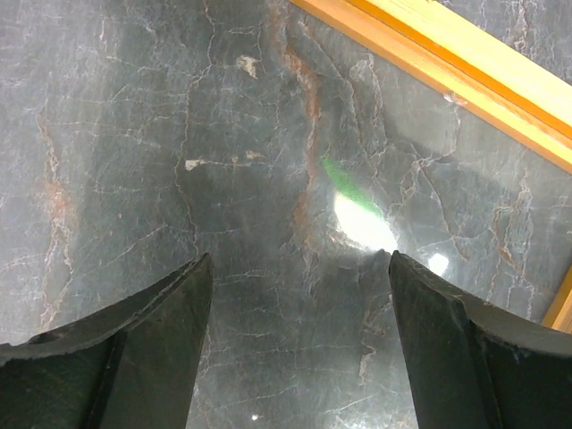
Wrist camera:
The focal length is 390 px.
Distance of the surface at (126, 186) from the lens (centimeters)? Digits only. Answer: 16
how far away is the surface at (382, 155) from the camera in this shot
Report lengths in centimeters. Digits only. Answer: 16
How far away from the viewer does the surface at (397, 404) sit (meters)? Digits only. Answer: 0.16
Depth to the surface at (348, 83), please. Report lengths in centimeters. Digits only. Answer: 16
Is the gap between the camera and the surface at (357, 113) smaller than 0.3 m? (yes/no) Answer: Yes
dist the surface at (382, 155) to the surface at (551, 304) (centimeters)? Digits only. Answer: 10
